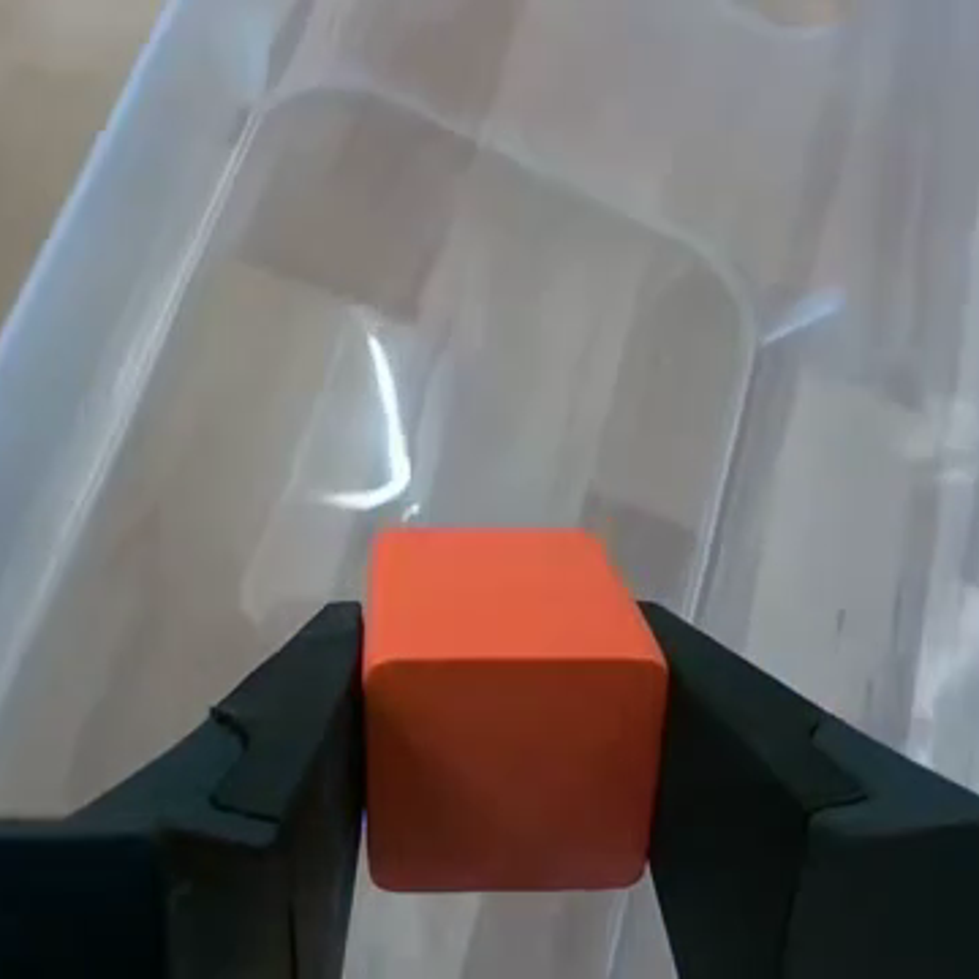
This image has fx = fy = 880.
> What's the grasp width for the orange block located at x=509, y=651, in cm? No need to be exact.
approximately 3 cm
